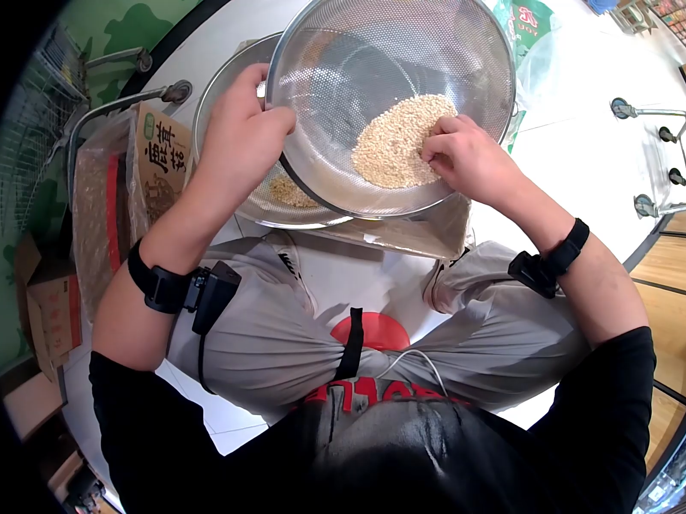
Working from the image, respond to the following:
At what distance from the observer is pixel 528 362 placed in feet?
0.84

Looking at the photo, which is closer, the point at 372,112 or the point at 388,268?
the point at 372,112

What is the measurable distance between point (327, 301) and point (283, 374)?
441 mm

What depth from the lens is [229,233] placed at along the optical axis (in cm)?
71.7

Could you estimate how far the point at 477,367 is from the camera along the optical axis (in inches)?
12.58

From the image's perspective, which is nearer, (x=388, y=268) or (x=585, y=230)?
(x=585, y=230)

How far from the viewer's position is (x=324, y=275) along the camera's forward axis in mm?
760

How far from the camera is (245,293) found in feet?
1.01

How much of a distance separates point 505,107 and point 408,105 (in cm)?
12.6

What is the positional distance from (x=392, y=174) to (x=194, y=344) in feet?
1.04

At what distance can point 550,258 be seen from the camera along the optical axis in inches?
8.11

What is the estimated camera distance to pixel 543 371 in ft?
0.80

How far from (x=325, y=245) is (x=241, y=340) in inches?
18.96

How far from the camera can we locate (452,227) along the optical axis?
0.44 metres

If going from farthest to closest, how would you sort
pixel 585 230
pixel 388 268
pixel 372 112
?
pixel 388 268 > pixel 372 112 > pixel 585 230

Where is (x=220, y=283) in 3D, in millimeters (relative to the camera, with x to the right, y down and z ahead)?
(-109, 23, 213)

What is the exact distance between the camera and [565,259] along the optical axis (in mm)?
191

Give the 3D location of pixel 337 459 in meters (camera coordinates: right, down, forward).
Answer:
(-0.011, 0.171, 0.175)

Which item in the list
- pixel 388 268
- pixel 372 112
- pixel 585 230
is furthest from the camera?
pixel 388 268

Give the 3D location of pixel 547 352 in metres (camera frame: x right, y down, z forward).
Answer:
(0.250, 0.122, 0.237)

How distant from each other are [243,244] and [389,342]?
0.45 m

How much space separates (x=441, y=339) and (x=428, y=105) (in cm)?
36.8
